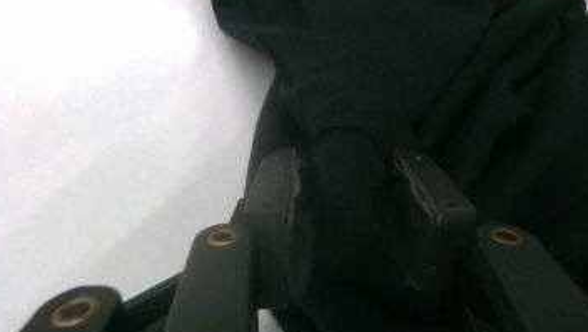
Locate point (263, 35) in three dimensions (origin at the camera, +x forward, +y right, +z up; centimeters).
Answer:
(14.5, -1.2, 5.3)

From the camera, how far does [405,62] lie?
13.9 centimetres

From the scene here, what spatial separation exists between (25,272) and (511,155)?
0.167m

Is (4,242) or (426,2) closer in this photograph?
(4,242)

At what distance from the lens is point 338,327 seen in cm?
8.6

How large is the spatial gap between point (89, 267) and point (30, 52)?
0.099 meters

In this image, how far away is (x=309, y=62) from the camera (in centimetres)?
13.1

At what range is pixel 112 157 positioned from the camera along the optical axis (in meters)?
0.139

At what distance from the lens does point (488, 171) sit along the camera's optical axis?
0.126 m

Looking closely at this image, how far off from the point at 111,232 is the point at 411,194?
102mm

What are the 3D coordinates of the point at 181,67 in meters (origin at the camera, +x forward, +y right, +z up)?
(0.159, -0.049, 0.043)

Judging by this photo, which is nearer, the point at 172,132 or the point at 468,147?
the point at 468,147

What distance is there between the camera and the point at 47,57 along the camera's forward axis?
6.12 inches

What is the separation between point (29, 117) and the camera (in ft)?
0.470

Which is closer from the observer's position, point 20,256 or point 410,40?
point 20,256

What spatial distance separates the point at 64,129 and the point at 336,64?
107 millimetres

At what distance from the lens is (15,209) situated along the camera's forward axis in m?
0.128

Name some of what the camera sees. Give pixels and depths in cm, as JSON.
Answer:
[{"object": "black cloth", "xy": [456, 64], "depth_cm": 14.0}]
